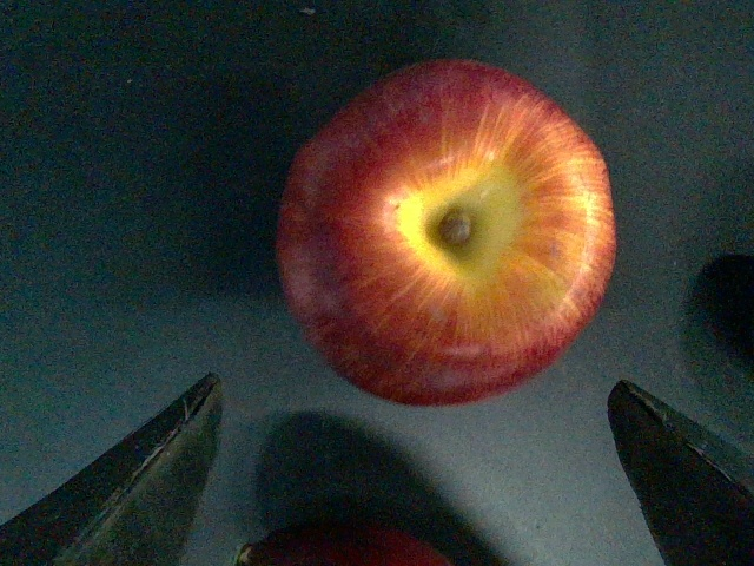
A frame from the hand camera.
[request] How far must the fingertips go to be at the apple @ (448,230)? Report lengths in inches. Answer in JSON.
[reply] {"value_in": 1.4}
